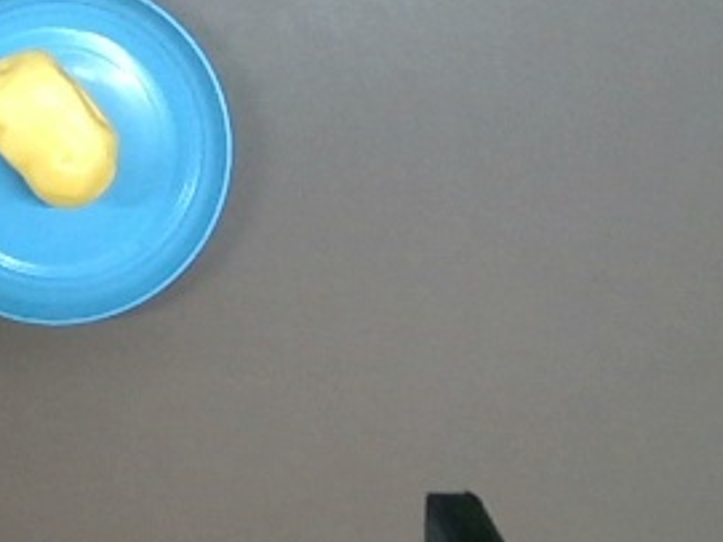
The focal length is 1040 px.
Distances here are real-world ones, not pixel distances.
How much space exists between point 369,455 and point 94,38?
298 mm

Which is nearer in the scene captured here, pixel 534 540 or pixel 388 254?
pixel 388 254

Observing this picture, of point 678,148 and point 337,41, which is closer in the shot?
point 337,41

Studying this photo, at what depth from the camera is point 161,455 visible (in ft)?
2.05

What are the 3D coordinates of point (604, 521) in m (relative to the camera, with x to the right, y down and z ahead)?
(0.145, 0.151, 0.689)

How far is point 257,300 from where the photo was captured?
0.61 metres

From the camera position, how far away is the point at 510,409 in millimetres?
661

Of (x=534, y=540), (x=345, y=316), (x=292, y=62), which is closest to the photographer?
(x=292, y=62)

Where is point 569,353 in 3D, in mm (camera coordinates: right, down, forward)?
(122, 48, 661)

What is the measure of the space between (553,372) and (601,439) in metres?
0.05

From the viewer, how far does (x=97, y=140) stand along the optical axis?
53.0 centimetres

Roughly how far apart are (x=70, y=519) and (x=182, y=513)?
0.220 feet

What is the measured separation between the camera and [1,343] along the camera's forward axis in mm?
590

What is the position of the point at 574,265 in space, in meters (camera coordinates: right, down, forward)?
(0.125, -0.005, 0.650)

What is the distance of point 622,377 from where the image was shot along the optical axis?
26.44 inches

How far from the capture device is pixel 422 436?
65.4cm

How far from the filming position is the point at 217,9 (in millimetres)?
574

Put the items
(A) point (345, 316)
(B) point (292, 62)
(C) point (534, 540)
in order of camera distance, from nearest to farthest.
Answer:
(B) point (292, 62), (A) point (345, 316), (C) point (534, 540)

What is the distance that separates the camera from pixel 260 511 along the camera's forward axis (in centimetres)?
64.3

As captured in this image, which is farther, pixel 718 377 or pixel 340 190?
pixel 718 377

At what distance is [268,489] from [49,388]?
0.476 ft

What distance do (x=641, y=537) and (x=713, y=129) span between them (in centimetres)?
25.5

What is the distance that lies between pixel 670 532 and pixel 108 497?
348mm
